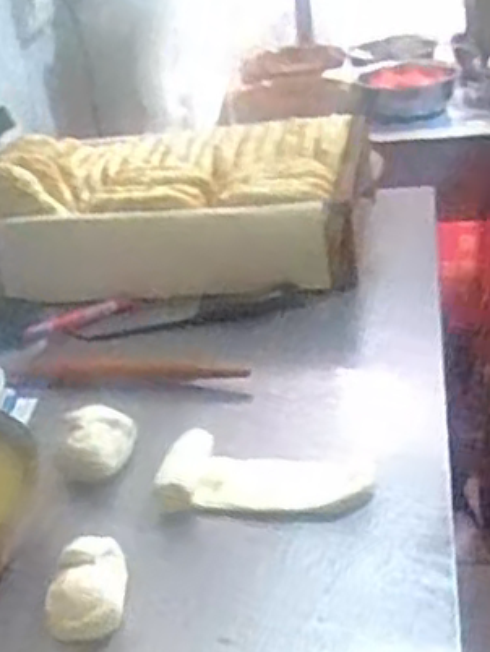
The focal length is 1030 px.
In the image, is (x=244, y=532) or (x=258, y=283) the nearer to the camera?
(x=244, y=532)

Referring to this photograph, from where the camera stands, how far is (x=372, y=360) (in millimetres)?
1130

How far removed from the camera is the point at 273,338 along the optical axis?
3.802 feet

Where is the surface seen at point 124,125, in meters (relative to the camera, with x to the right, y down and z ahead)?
(-0.227, -0.375, 1.919)

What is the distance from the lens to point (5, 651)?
2.569 feet

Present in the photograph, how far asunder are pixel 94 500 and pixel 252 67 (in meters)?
1.916

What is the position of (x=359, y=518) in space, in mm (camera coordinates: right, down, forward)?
(99, 166, 890)

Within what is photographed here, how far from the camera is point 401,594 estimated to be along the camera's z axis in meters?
0.809

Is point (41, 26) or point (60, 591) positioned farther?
point (41, 26)

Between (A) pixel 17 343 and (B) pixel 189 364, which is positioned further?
(A) pixel 17 343

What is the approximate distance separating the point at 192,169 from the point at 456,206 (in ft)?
3.846

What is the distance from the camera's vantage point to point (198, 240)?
132.4 centimetres

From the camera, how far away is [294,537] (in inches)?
34.77

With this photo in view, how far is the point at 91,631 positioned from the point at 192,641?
7.7 centimetres

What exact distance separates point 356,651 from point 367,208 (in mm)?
710

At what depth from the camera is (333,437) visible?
1066 millimetres

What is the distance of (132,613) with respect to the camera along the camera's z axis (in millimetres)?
803

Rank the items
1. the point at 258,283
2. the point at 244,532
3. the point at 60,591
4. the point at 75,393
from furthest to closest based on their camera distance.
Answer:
the point at 258,283, the point at 75,393, the point at 244,532, the point at 60,591

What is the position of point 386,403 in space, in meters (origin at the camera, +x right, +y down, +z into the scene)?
(0.154, 0.083, 1.116)

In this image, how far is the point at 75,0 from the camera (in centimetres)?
177.1

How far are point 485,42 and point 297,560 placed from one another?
127.2cm

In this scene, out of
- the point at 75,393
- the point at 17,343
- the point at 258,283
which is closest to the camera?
the point at 75,393

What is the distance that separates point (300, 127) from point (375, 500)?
70.8cm
